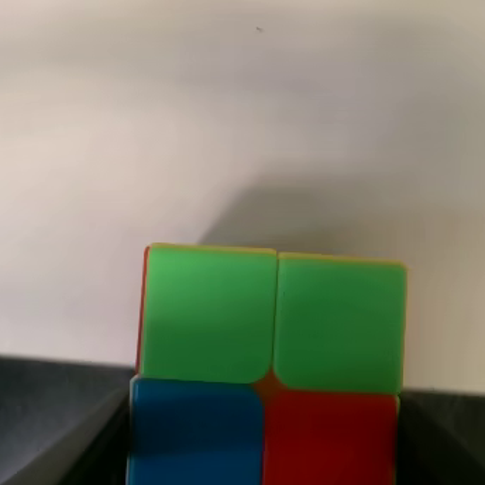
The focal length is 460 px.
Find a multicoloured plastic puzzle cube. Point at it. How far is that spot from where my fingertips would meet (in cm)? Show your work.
Where the fingertips would meet: pixel (264, 400), depth ≈ 9.9 cm
Multicoloured plastic puzzle cube: pixel (269, 379), depth ≈ 8.6 cm
Forward = object depth − fingertip depth = 8.6 − 9.9 = -1.3 cm
Right of the fingertips ≈ 0.1 cm
Down from the fingertips ≈ -0.8 cm
Distance = √(forward² + right² + down²) = √((-1.3)² + 0.1² + (-0.8)²) = 1.5 cm
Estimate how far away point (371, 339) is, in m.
0.088
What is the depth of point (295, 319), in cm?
8.7
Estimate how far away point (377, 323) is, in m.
0.088
